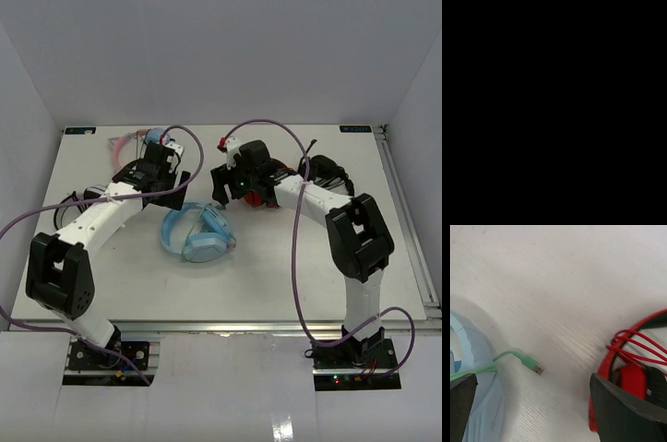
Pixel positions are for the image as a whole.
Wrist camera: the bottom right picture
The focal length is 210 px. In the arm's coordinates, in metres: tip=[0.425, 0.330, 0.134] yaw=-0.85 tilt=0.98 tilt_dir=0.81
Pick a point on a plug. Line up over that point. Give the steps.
Plug: pixel (536, 368)
Going straight down, the gripper lands at: (547, 377)
Gap right in the picture ≈ -0.014 m
Gap up in the picture ≈ 0.011 m
Picture right, in the arm's axes = (cos(yaw), sin(yaw)) = (cos(-0.85), sin(-0.85)) = (0.660, -0.751)
Picture up, in the arm's axes = (-sin(yaw), cos(yaw)) = (0.751, 0.660)
Move = gap right * picture right + gap up * picture up = -0.014 * (0.660, -0.751) + 0.011 * (0.751, 0.660) = (-0.001, 0.018) m
New position = tip + move = (0.425, 0.330) + (-0.001, 0.018) = (0.424, 0.348) m
Distance to move = sqrt((-0.001)^2 + 0.018^2) = 0.018 m
Lined up before the move (within 0.02 m)? 0.018 < 0.02, so yes
